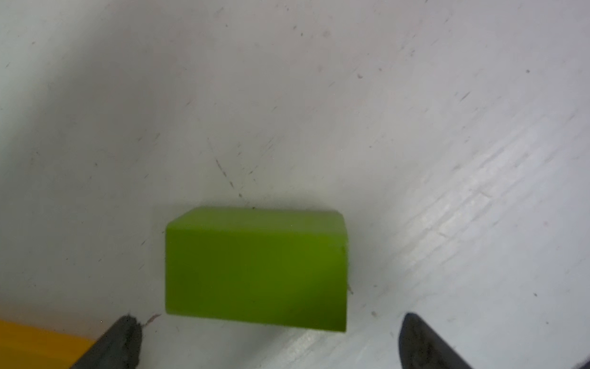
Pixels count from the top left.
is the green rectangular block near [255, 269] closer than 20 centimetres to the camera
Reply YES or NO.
YES.

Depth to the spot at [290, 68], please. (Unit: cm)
12.3

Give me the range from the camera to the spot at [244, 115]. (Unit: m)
0.127

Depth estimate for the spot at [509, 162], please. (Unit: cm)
12.2

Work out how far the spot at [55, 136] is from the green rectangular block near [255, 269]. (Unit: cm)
10.9

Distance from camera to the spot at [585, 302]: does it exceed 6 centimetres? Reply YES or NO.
YES.

